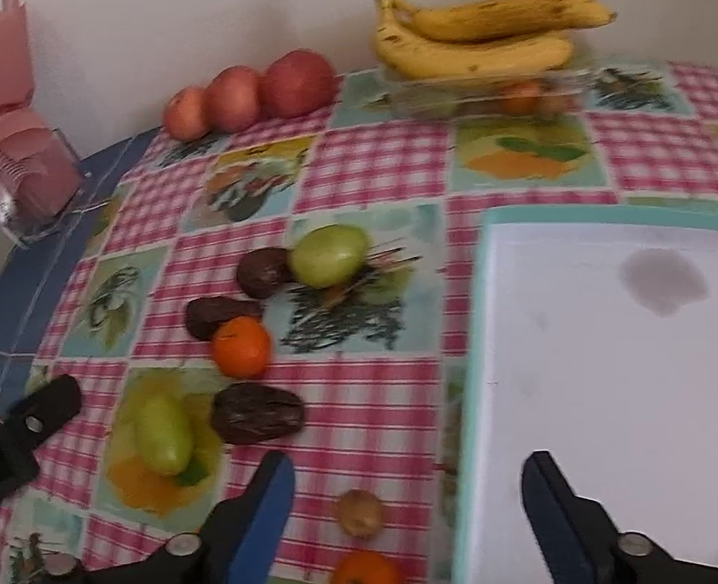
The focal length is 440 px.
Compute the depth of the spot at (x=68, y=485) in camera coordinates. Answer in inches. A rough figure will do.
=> 10 in.
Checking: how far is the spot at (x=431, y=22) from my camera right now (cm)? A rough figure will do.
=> 31 cm.
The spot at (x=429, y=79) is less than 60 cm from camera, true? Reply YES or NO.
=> YES.
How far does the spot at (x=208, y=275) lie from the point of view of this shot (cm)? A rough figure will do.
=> 32 cm.
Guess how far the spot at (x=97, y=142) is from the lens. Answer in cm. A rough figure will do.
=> 58 cm.
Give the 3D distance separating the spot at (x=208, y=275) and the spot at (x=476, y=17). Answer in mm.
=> 291 mm.
